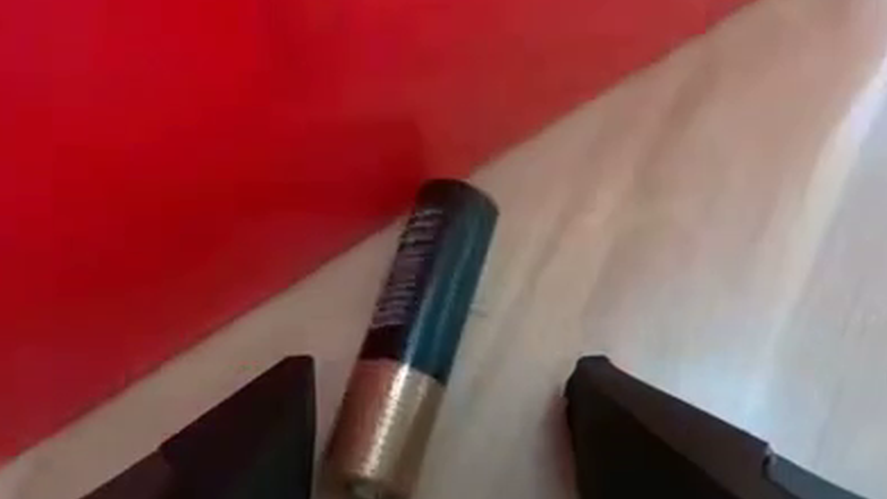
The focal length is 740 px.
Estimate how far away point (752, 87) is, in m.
0.132
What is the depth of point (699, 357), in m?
0.109
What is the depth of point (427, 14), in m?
0.085
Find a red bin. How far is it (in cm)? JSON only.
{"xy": [62, 103], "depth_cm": 6.5}
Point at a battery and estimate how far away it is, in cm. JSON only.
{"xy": [409, 341], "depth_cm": 10.2}
